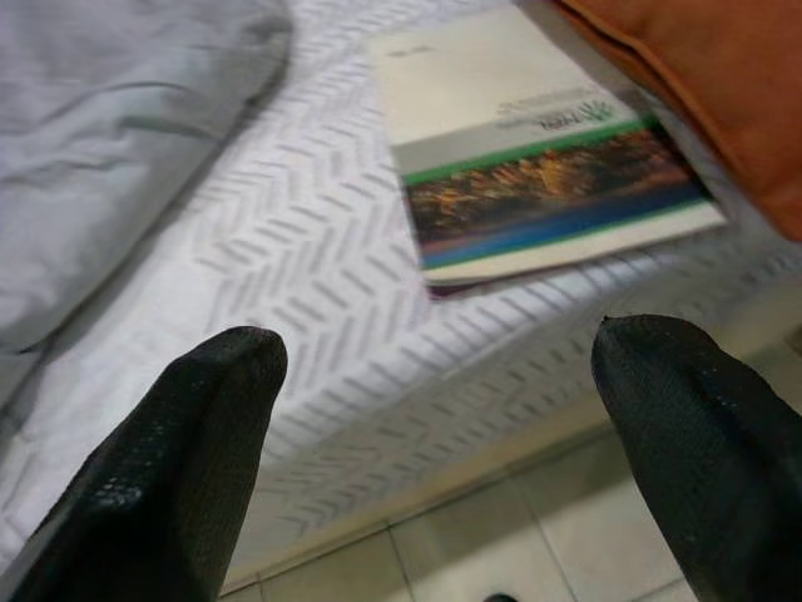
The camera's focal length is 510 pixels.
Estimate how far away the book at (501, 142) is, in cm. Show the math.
True span ≈ 19.4 cm
Opposite edges: (397, 168), (648, 108)
Span in pixels = √((648 − 397)² + (168 − 108)²) = 258 px
Depth = focal length × true span ÷ span in pixels = 510 × 19.4 ÷ 258 = 38.3 cm
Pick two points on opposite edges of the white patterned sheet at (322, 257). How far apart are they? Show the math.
True span ≈ 35.1 cm
Opposite edges: (251, 119), (433, 470)
Span in pixels = √((433 − 251)² + (470 − 119)²) = 395 px
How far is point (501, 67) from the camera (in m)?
0.425
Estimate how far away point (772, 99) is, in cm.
27.1
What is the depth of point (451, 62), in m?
0.440
